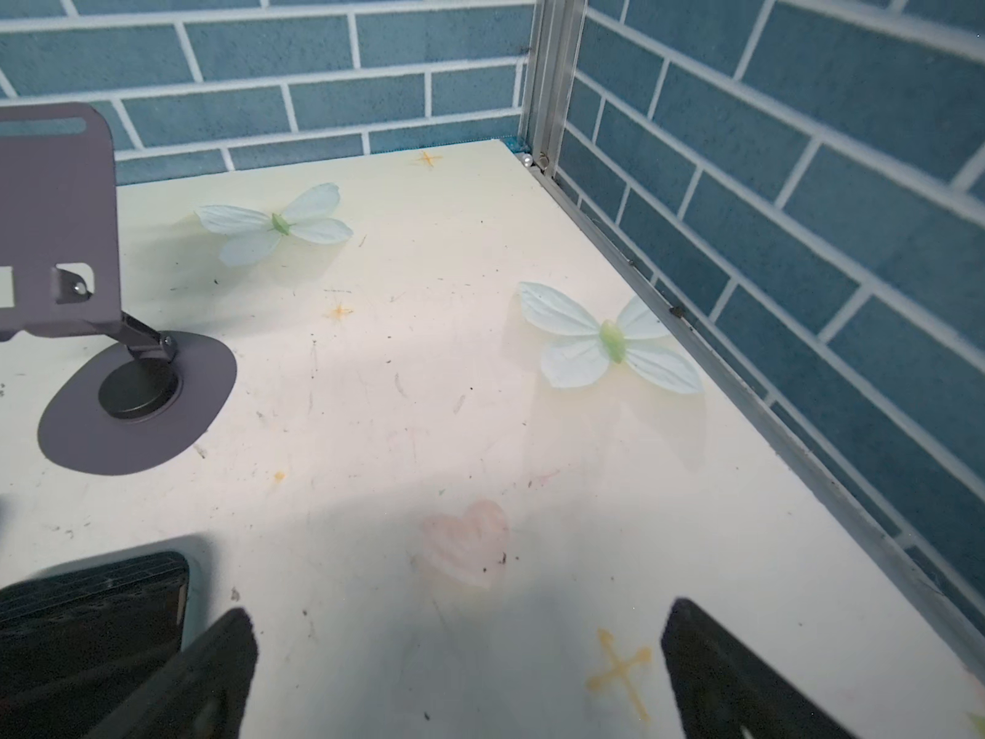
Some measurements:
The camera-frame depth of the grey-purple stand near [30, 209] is 6.1 inches.
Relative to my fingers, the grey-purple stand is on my left.
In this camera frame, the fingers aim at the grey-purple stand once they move up.
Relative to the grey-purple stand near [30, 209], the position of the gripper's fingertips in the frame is lower.
